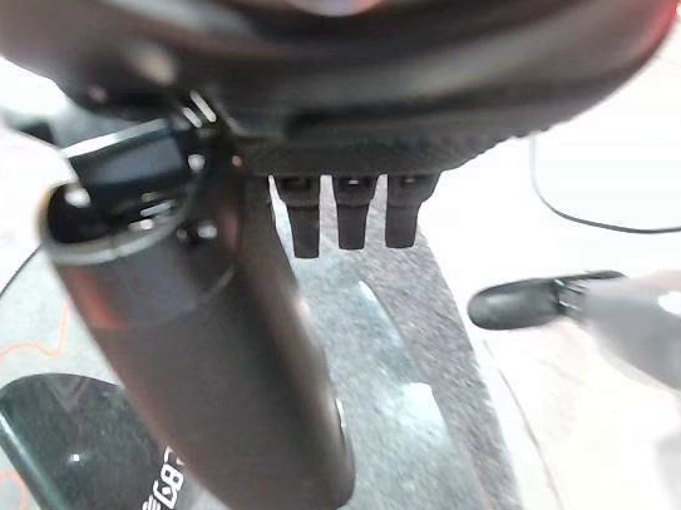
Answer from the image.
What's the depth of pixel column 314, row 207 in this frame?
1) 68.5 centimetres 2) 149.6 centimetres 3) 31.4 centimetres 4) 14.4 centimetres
4)

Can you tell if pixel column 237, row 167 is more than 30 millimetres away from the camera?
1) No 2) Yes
2)

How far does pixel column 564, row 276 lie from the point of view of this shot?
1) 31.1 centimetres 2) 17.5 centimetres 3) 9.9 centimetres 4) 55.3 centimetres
4)

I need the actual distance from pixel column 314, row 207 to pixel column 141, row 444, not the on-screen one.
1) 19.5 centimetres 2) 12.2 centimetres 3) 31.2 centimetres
1)

